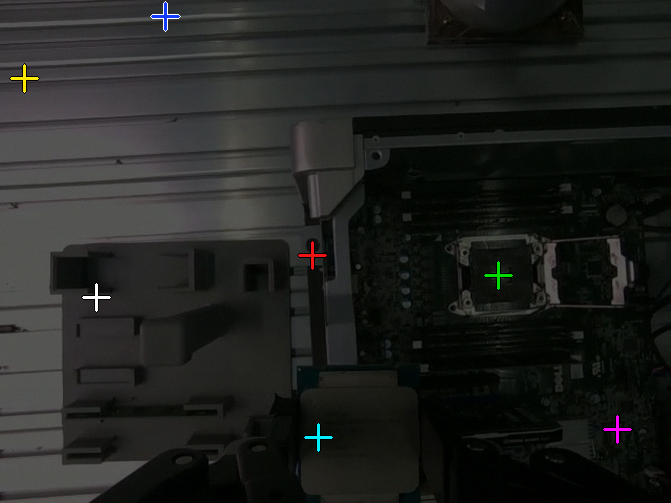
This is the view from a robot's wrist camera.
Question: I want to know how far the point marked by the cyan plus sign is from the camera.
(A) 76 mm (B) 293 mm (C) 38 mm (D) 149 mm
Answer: D

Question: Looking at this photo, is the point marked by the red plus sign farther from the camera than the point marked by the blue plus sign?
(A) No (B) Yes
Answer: A

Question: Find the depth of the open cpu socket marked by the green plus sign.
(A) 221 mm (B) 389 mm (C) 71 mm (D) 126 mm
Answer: B

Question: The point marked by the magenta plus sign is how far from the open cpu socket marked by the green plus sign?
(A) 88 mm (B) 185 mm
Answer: B

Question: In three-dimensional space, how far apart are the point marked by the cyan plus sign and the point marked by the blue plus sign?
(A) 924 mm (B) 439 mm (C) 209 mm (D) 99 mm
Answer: B

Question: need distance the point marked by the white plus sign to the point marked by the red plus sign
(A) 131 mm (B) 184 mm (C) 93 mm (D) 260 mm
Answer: D

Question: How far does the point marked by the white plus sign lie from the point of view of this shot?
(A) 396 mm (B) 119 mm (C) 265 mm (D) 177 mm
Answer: A

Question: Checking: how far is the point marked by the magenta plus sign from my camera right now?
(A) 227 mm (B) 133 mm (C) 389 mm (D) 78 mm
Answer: C

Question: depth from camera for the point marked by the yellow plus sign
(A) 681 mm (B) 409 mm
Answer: B

